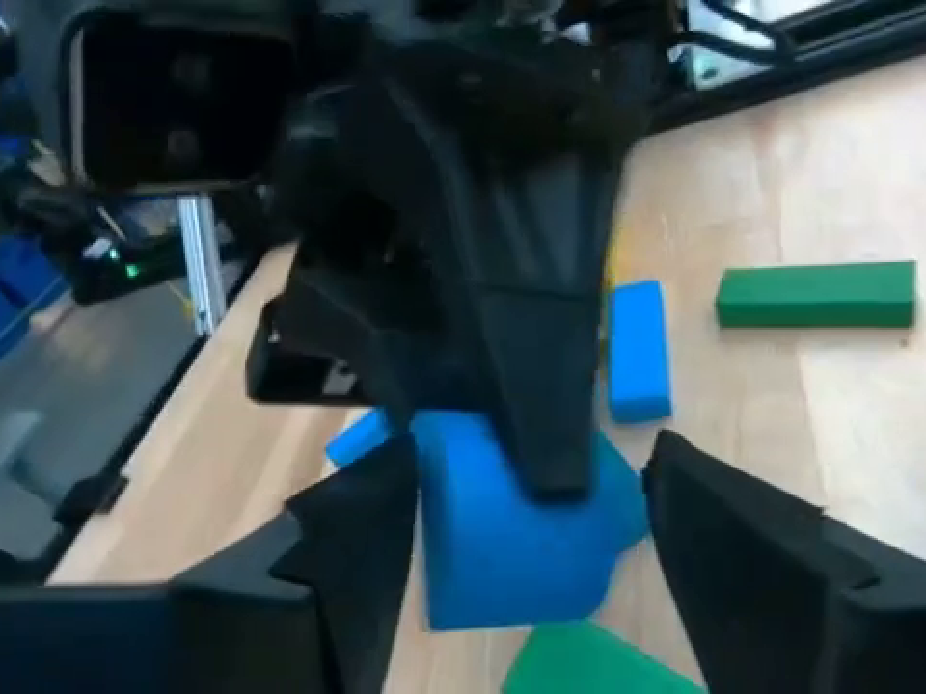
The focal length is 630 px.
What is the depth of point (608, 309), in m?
0.310
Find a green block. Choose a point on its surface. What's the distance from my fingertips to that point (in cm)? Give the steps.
Where the fingertips would meet: pixel (538, 457), depth ≈ 10.9 cm
Green block: pixel (859, 295), depth ≈ 25.0 cm
Forward = object depth − fingertip depth = 25.0 − 10.9 = 14.1 cm
Right of the fingertips ≈ 14.3 cm
Down from the fingertips ≈ -4.1 cm
Total distance = √(forward² + right² + down²) = √(14.1² + 14.3² + (-4.1)²) = 20.5 cm
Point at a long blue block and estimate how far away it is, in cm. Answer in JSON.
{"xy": [641, 403], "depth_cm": 26.2}
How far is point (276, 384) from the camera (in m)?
0.193
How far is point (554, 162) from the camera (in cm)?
11.9
